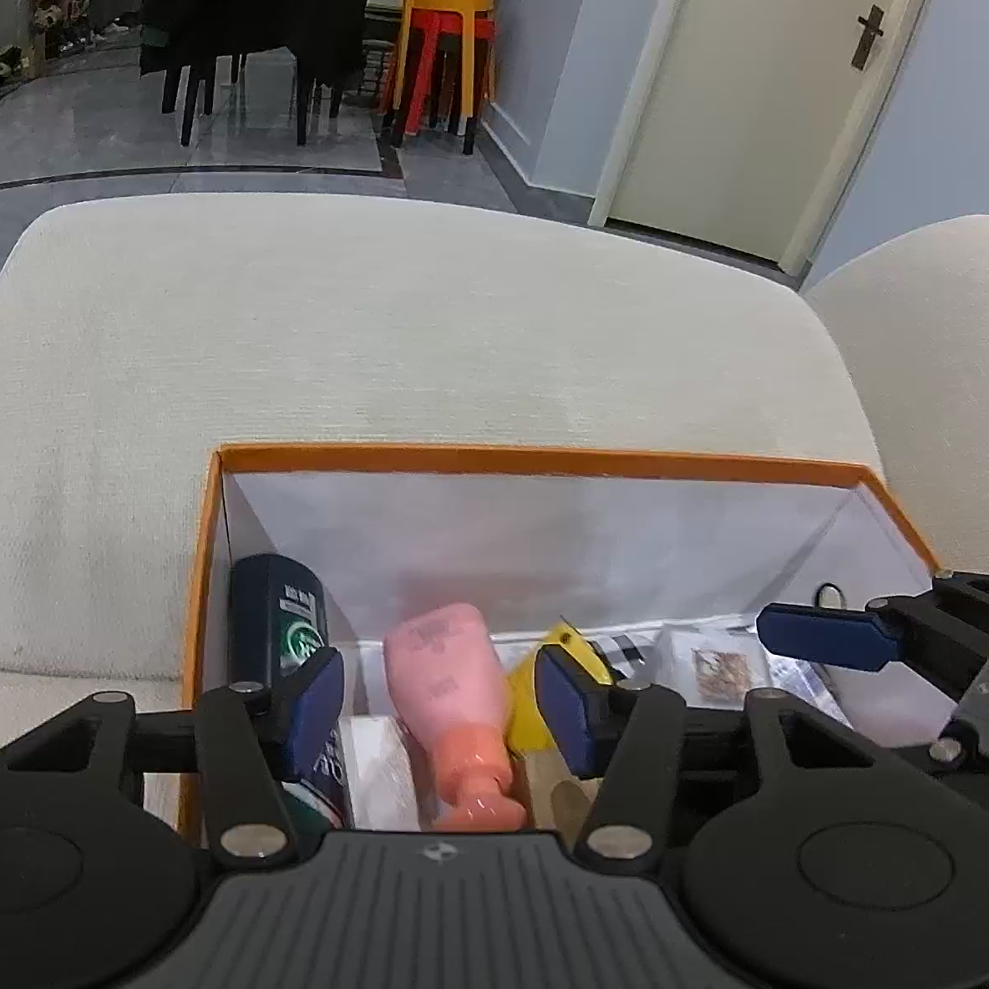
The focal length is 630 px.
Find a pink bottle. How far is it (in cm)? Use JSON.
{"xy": [449, 689], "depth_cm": 21.5}
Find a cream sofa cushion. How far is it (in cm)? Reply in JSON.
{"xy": [353, 330], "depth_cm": 30.6}
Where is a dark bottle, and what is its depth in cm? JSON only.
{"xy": [278, 618], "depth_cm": 20.7}
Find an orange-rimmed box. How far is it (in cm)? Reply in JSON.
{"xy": [537, 457], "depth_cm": 21.5}
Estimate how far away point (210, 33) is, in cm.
129.1
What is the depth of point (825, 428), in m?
0.371
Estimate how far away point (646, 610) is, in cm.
29.8
